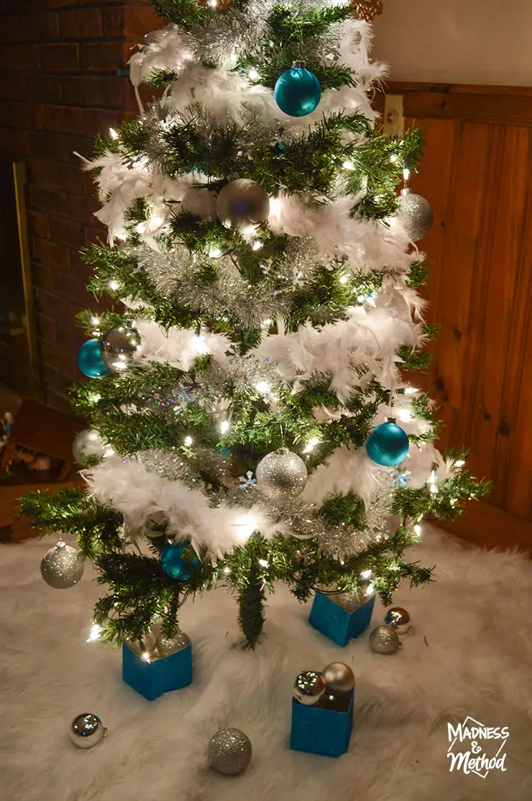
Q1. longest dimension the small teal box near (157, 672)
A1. 0.10 m, roughly.

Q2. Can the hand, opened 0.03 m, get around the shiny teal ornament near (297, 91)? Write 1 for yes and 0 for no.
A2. 0

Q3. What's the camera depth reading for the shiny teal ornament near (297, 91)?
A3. Somewhere near 1.26 m.

